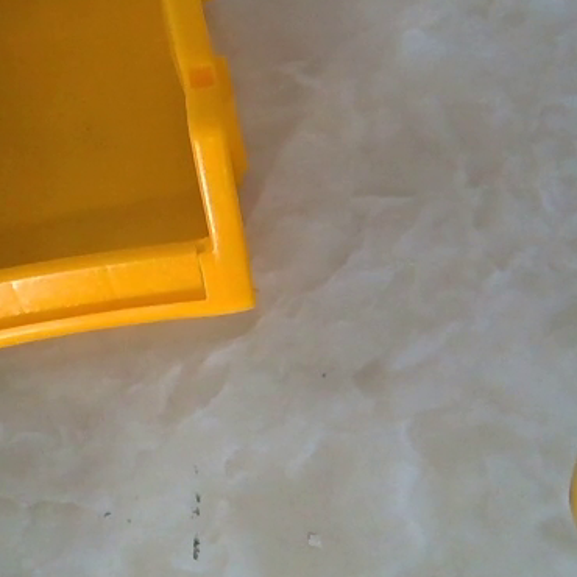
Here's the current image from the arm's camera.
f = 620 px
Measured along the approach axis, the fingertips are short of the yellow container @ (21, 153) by 0.175 m.
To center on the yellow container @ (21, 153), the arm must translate left.
